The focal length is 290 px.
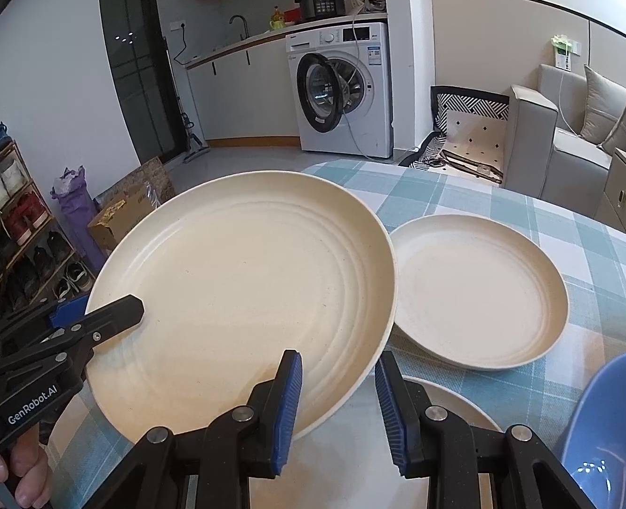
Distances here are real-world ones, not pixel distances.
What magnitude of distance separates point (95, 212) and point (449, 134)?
2.260 meters

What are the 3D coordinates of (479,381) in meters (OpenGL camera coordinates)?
(0.127, -0.095, -0.178)

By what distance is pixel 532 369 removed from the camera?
0.171 metres

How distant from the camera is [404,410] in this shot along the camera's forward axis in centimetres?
7.3

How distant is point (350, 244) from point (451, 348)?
0.123m

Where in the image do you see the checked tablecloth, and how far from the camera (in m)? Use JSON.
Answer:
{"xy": [582, 245], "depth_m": 0.266}

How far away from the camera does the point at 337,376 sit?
129 millimetres

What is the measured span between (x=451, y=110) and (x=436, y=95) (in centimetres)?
14.7

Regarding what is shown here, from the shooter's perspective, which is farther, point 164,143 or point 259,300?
point 164,143

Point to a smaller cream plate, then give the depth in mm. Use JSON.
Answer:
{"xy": [478, 292], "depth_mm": 243}

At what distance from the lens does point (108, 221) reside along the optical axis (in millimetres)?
994

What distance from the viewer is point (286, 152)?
77.87 inches

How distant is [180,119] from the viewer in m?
2.226

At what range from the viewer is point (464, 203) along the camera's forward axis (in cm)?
36.7

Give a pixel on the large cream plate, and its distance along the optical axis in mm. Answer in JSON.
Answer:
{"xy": [243, 292], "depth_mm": 174}

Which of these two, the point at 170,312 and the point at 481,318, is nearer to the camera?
the point at 170,312

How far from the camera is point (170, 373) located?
0.143 metres

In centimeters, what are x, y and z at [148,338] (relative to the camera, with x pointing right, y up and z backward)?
(-10.8, -5.0, -15.9)

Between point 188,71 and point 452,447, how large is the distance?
287.4cm

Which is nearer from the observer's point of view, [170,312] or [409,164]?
[170,312]
